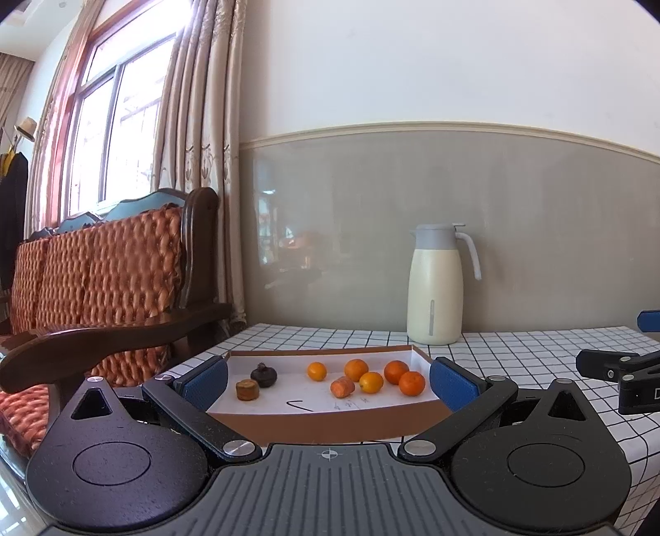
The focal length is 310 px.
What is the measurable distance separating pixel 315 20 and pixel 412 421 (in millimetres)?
1215

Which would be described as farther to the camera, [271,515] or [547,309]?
[547,309]

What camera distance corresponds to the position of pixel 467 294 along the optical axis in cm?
77.6

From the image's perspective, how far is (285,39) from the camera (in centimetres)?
83.8

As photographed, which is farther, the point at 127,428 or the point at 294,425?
the point at 294,425

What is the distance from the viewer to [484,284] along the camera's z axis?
761 mm

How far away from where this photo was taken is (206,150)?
85.6 centimetres

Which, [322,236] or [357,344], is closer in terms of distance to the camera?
[357,344]

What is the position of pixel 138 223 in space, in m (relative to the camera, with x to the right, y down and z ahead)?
(-0.599, -0.193, 0.821)

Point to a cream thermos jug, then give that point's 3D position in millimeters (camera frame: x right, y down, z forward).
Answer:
[434, 284], at (234, -1, 661)

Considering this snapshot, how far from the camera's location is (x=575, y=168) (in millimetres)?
643

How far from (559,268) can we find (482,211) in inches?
11.32

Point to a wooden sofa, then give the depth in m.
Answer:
(103, 297), 0.815 m

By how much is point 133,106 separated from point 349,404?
171.6 cm

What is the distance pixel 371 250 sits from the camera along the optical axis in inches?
32.95

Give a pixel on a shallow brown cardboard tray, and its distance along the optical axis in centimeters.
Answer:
[330,425], 32.4 centimeters

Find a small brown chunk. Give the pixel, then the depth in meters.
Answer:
(248, 390), 0.427 meters

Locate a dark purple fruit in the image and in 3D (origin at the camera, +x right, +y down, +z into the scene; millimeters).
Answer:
(263, 374), at (-106, 144, 475)

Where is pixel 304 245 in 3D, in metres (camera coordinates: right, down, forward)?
(-0.071, -0.115, 0.884)

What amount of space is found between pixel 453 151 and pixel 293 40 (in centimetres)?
68.7

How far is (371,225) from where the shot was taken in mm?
829

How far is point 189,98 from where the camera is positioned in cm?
83.8
